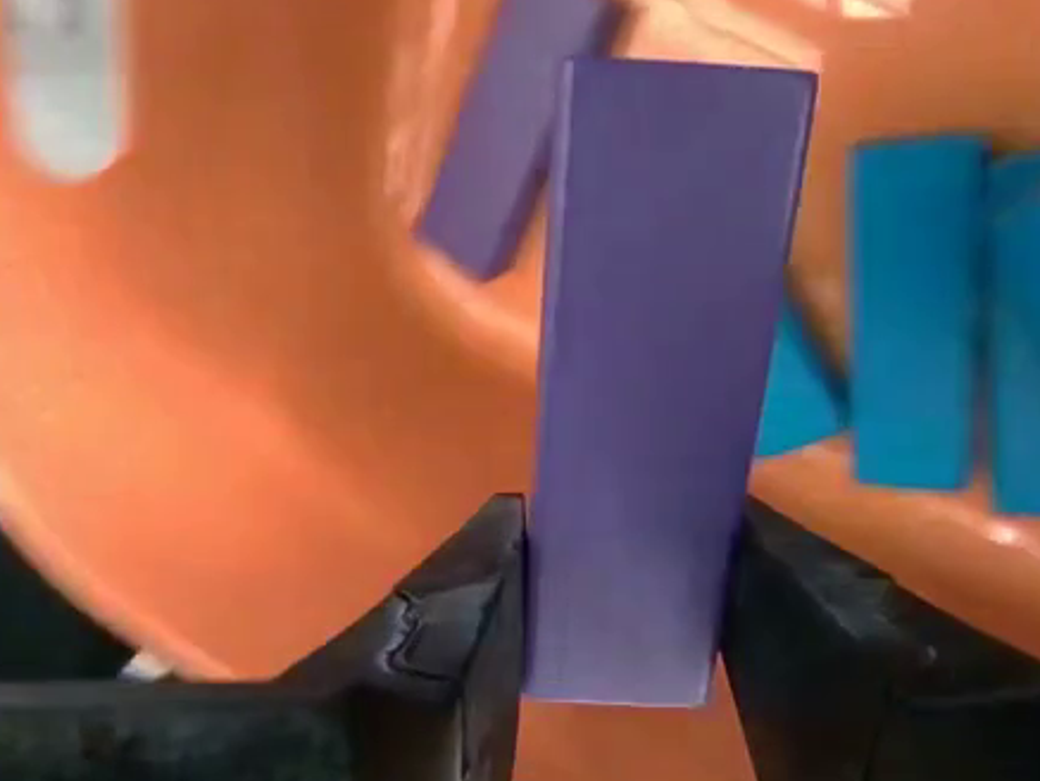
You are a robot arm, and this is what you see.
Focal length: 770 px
1. How wide is the purple block at 681,134 where the fingers would close on it?
2.4 cm
2. What depth would a depth sensor at the camera report for the light-blue block at 919,175?
15.1 cm
3. The purple block at 681,134 — depth?
7.3 cm
4. How long is the purple block at 681,134 in reality?
7.3 cm
5. What is the length of the light-blue block at 919,175 at its widest or tallest, whichever is longer?
7.5 cm
